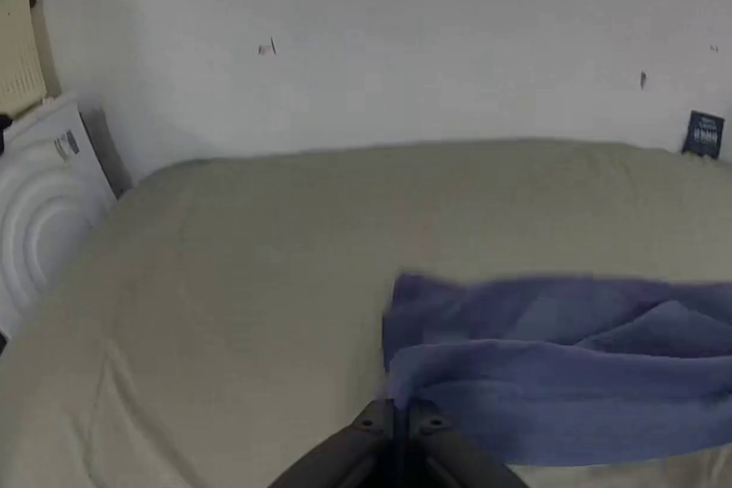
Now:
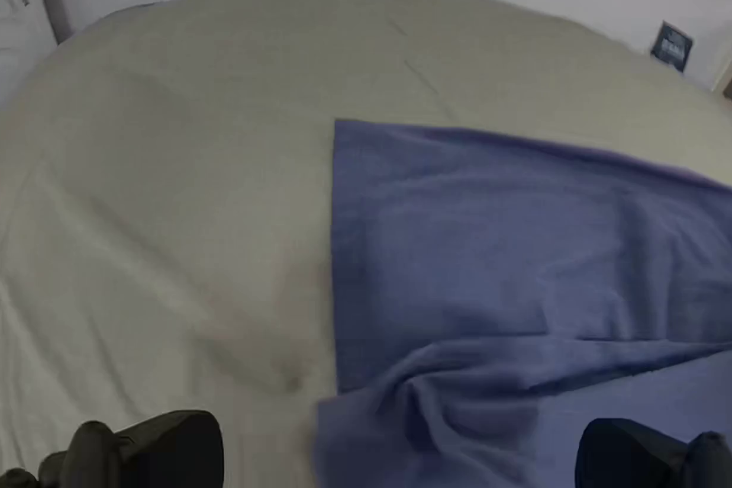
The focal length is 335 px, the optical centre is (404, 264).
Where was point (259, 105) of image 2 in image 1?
[297, 368]
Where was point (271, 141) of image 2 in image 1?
[311, 419]
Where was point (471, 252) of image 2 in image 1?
out of view
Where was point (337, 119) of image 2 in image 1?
[366, 391]
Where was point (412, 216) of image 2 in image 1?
out of view
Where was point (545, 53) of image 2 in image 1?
[574, 219]
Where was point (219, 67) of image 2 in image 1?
[258, 300]
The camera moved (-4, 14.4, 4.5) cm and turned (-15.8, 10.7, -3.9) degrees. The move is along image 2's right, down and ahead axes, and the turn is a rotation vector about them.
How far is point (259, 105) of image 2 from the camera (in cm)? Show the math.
In image 1: (297, 368)
Lens distortion: too large to triangulate
Estimated depth ~ 24.9 cm
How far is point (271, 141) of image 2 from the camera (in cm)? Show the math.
In image 1: (311, 419)
Lens distortion: too large to triangulate
Estimated depth ~ 22.6 cm
